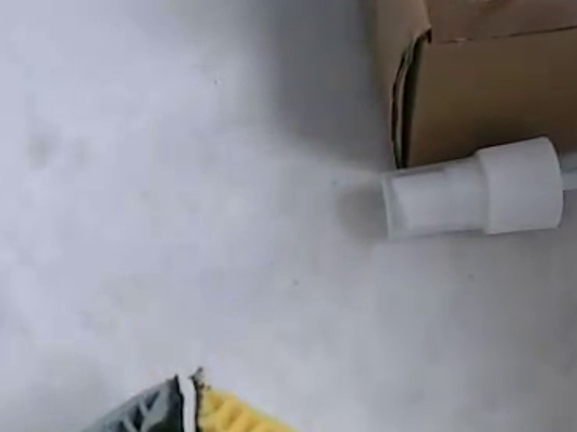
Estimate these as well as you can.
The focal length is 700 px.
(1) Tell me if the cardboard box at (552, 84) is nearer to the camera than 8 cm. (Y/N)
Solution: N
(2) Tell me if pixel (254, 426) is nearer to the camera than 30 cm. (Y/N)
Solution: Y
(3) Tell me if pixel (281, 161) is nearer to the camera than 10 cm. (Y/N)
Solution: N
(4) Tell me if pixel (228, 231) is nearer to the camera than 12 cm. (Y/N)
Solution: N
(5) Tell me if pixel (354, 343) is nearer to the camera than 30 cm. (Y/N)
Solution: Y
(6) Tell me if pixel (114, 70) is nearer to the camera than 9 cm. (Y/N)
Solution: N
